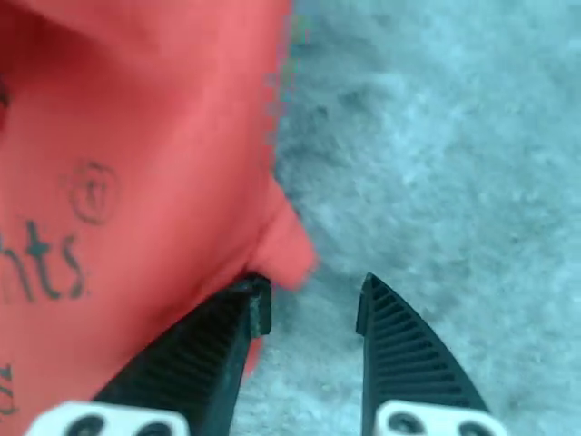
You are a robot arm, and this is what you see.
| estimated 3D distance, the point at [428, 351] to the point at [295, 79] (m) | 0.073 |
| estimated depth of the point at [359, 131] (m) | 0.108 |
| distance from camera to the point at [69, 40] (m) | 0.098 |
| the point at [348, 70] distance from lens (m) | 0.102 |
